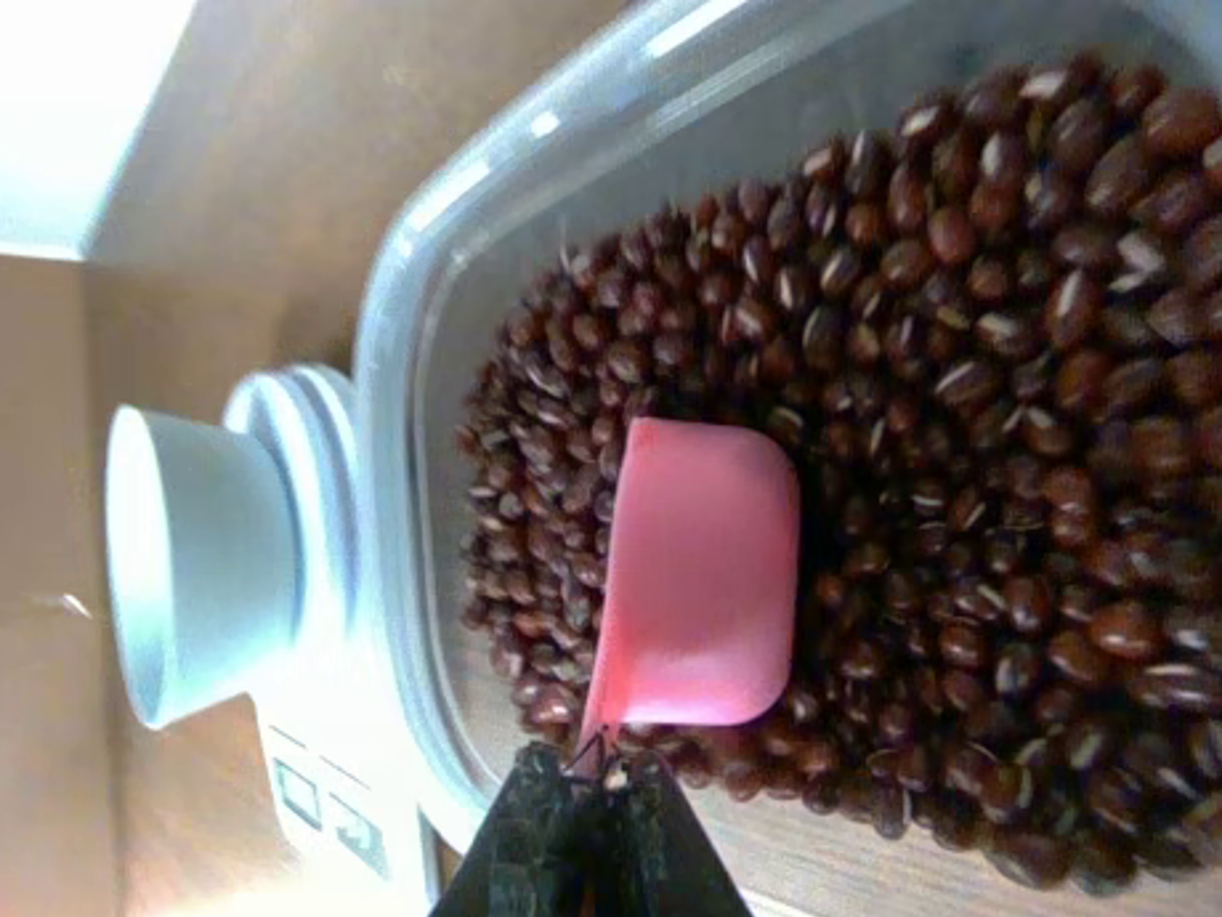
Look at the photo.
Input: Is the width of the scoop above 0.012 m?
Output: Yes
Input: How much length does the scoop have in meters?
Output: 0.039
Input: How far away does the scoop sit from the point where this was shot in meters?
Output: 0.108
